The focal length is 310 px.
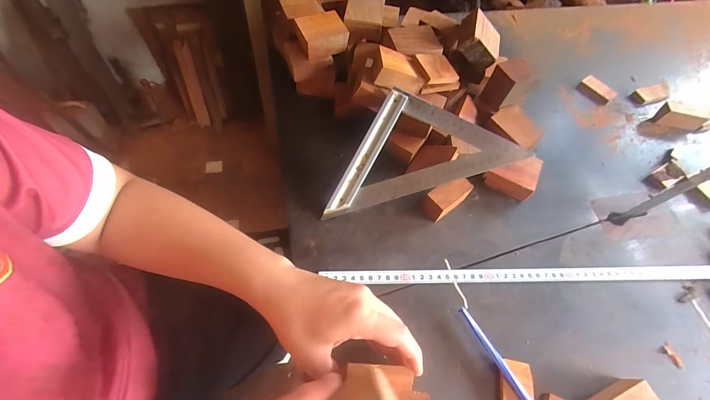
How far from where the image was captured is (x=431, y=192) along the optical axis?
37.8cm

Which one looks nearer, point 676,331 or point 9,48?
point 676,331

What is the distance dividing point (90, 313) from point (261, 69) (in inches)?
48.78

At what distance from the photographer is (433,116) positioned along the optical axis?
39.4cm

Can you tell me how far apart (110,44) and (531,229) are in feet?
5.795

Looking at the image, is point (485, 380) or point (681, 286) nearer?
point (485, 380)

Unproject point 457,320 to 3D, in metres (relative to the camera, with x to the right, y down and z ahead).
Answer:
(0.113, 0.132, 0.347)

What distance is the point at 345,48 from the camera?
445 millimetres

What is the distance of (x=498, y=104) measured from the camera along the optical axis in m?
0.439

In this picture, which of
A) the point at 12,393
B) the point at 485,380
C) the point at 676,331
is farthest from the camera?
the point at 676,331

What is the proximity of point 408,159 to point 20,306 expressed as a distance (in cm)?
40.3

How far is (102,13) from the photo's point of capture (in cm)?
130.0

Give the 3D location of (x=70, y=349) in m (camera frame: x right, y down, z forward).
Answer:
(-0.263, 0.138, 0.291)

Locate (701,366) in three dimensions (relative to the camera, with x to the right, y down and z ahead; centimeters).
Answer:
(37.3, 17.9, 33.8)

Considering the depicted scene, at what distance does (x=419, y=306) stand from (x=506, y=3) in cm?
72.3

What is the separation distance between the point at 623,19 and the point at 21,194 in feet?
3.172

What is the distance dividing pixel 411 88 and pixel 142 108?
1.371 meters

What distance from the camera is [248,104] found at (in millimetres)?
1475

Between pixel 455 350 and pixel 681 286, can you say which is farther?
pixel 681 286

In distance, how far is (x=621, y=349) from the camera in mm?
340

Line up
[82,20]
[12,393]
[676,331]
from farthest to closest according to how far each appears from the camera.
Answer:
[82,20] → [676,331] → [12,393]

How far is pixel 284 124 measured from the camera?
1.447m

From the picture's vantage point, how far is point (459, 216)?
40.4cm
